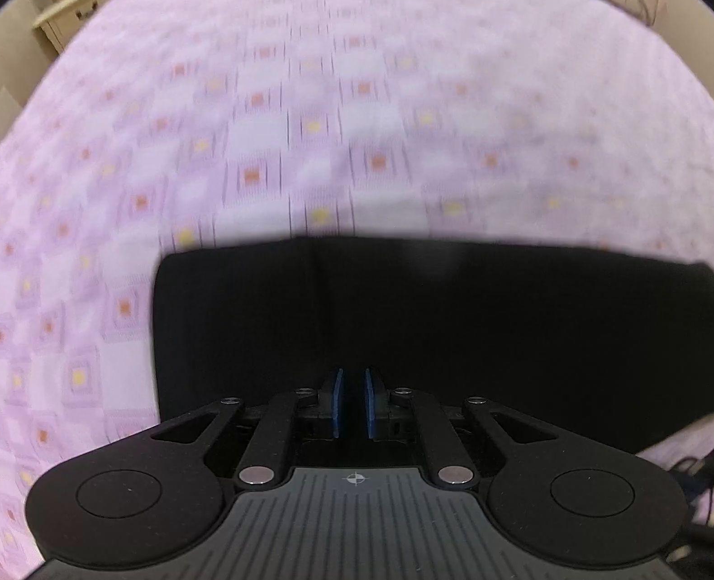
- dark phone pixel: not in the image
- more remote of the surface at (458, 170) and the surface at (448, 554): the surface at (458, 170)
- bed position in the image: (313, 132)
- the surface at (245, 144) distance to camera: 20.6 cm
